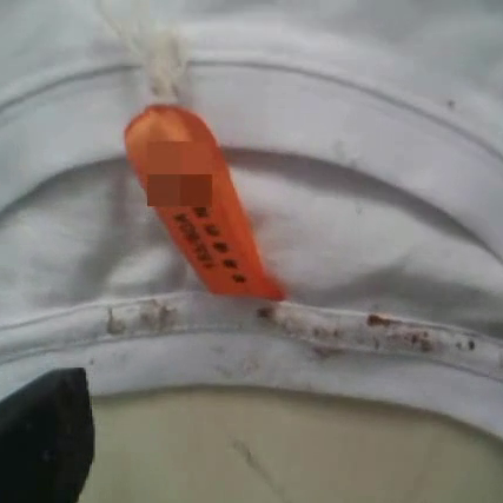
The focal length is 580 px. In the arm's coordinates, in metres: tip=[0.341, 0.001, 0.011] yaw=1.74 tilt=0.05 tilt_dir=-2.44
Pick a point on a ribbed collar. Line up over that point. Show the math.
Ribbed collar: pixel (331, 353)
Spot straight below the gripper: (326, 336)
Offset right in the picture ≈ 0.002 m
Offset up in the picture ≈ -0.005 m
Picture right, in the arm's axes = (cos(yaw), sin(yaw)) = (cos(1.74), sin(1.74)) = (-0.168, 0.986)
Picture up, in the arm's axes = (-sin(yaw), cos(yaw)) = (-0.986, -0.168)
Move = offset right × picture right + offset up × picture up = 0.002 × (-0.168, 0.986) + (-0.005) × (-0.986, -0.168) = (0.005, 0.003) m
Goal = tip + move = (0.341, 0.001) + (0.005, 0.003) = (0.346, 0.004) m
Length of the move = √(0.005² + 0.003²) = 0.006 m
Already lined up (within 0.02 m)? 0.006 < 0.02, so yes
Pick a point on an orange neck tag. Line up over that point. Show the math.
Orange neck tag: pixel (194, 199)
Spot straight below the gripper: (326, 336)
Offset right in the picture ≈ -0.029 m
Offset up in the picture ≈ 0.039 m
Picture right, in the arm's axes = (cos(yaw), sin(yaw)) = (cos(1.74), sin(1.74)) = (-0.168, 0.986)
Picture up, in the arm's axes = (-sin(yaw), cos(yaw)) = (-0.986, -0.168)
Move = offset right × picture right + offset up × picture up = -0.029 × (-0.168, 0.986) + 0.039 × (-0.986, -0.168) = (-0.034, -0.035) m
Goal = tip + move = (0.341, 0.001) + (-0.034, -0.035) = (0.307, -0.034) m
Length of the move = √((-0.034)² + (-0.035)²) = 0.049 m
Already lined up (within 0.02 m)? 0.049 ≥ 0.02, so no
